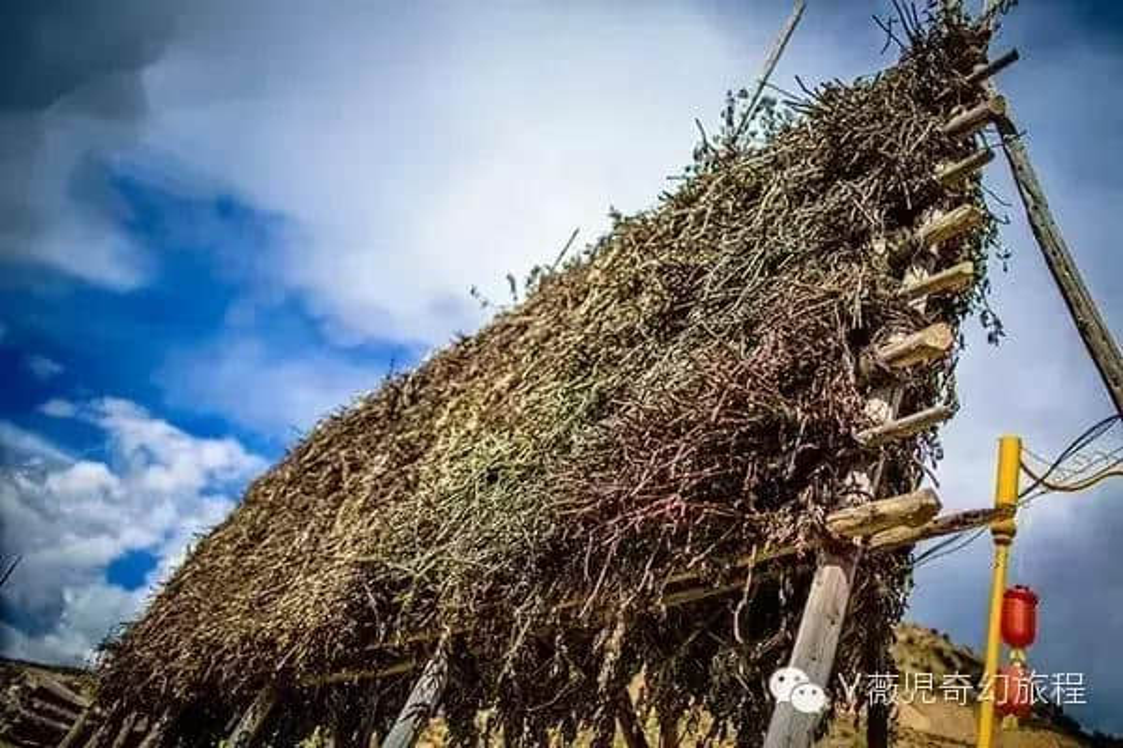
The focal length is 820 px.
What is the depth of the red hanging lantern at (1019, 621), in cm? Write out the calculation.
Opposite edges: (1021, 584), (1017, 649)
Actual size ≈ 25.2 cm
Apparent size = √((1021 - 1017)² + (649 - 584)²) = 65 px
Depth = focal length · actual size / apparent size = 820 · 25.2 / 65 = 317.9 cm
